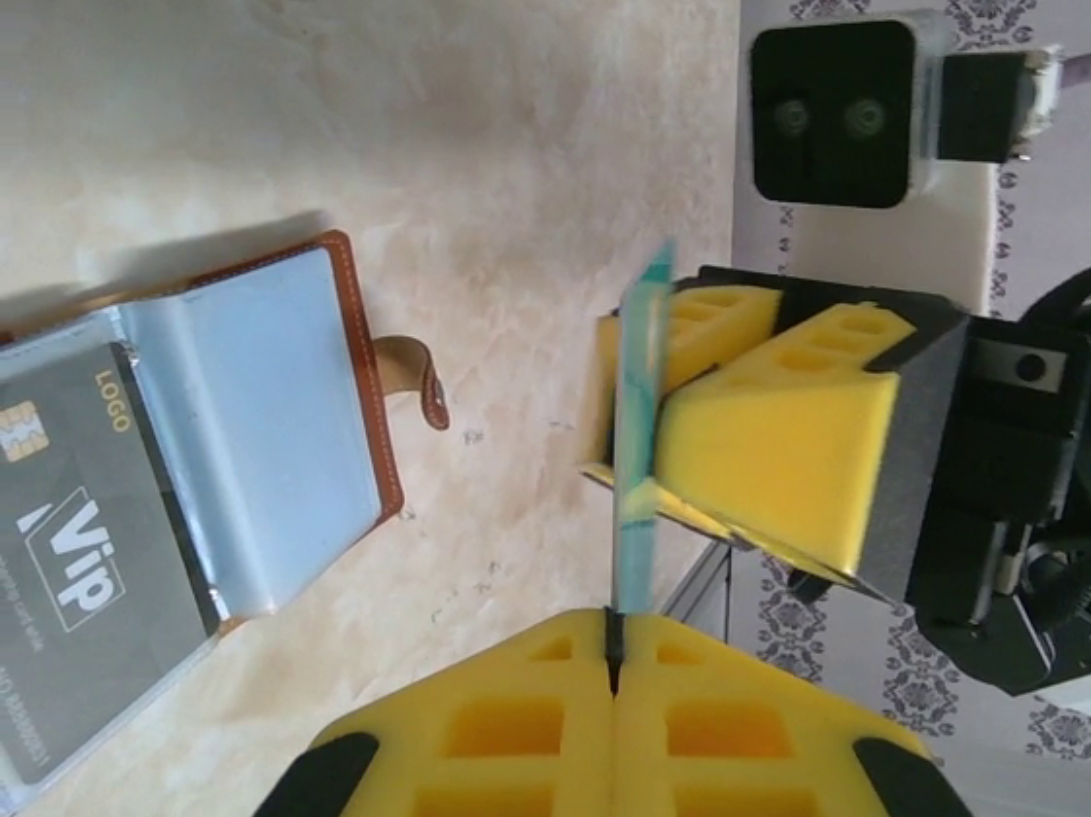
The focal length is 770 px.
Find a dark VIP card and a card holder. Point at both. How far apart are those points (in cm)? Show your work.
Dark VIP card: at (78, 553), depth ≈ 17.2 cm
Card holder: at (374, 411), depth ≈ 26.3 cm
Gap in the image plane ≈ 4.9 cm
Depth gap = 26.3 - 17.2 = 9.1 cm
Straight-line distance = √(gap in the image plane² + depth gap²) = √(4.9² + 9.1²) = 10.3 cm
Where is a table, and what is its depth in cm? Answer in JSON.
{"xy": [506, 135], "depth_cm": 34.5}
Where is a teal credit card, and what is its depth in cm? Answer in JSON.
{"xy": [640, 411], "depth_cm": 11.3}
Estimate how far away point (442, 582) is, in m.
0.330
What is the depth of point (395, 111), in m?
0.275
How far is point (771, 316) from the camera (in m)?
0.167
